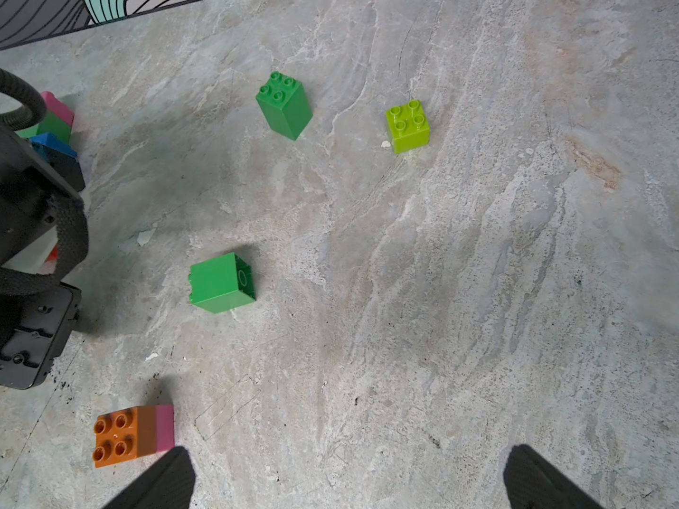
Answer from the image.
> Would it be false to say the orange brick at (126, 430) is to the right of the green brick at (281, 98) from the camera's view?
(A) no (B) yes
(B)
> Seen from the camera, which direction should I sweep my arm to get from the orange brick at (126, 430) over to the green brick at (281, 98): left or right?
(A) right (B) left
(A)
